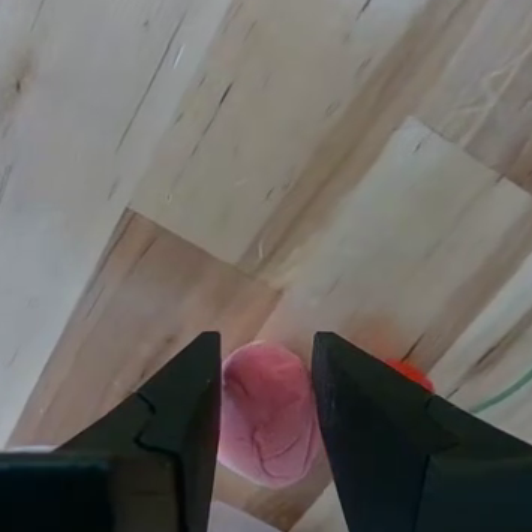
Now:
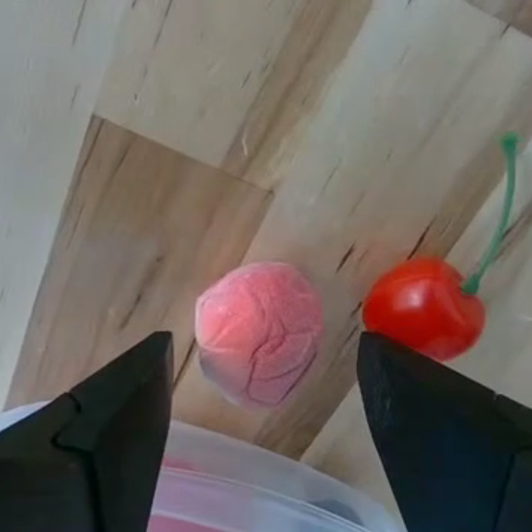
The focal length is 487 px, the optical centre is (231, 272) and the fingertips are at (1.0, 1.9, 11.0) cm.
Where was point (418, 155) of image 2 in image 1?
[416, 274]
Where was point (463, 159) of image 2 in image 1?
[456, 282]
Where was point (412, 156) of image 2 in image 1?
[411, 275]
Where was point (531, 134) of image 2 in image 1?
[517, 267]
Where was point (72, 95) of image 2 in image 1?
[110, 188]
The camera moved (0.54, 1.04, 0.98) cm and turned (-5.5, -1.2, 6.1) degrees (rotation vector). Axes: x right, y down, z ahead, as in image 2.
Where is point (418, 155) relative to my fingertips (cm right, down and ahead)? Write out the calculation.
In image 1: (416, 274)
Lens distortion: small
With the camera's turn undone = (416, 274) rotated by (5.5, 1.2, -6.1) degrees = (426, 206)
Parallax in y = 206 - 155 = 51 px
Pixels from centre = 206 - 272 = -66 px
Depth = (focal length * move down - pixels from centre * move ahead) / parallax = (487 * 1.04 - (-66) * 0.98) / 51 = (506.48 - (-64.68)) / 51 = 571.16 / 51 = 11.2 cm
Right of the camera = (x - centre x) * depth / focal length = (418 - 231) * 11.2 / 487 = 4.3 cm
Down from the camera = (y - centre y) * depth / focal length = (155 - 272) * 11.2 / 487 = -2.7 cm
Offset = (right, down, depth) - fingertips = (4.3, -2.7, 11.2) - (1.0, 1.9, 11.0) = (3.3, -4.6, 0.2) cm
Would the fingertips close on that exact spot? no
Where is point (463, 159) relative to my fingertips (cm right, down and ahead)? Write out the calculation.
In image 1: (456, 282)
Lens distortion: small
With the camera's turn undone = (456, 282) rotated by (5.5, 1.2, -6.1) degrees = (467, 210)
Parallax in y = 210 - 159 = 51 px
Pixels from centre = 210 - 272 = -62 px
Depth = (focal length * move down - pixels from centre * move ahead) / parallax = (487 * 1.04 - (-62) * 0.98) / 51 = (506.48 - (-60.76)) / 51 = 567.24 / 51 = 11.1 cm
Right of the camera = (x - centre x) * depth / focal length = (463 - 231) * 11.1 / 487 = 5.3 cm
Down from the camera = (y - centre y) * depth / focal length = (159 - 272) * 11.1 / 487 = -2.6 cm
Offset = (right, down, depth) - fingertips = (5.3, -2.6, 11.1) - (1.0, 1.9, 11.0) = (4.3, -4.5, 0.1) cm
Would the fingertips close on that exact spot? no
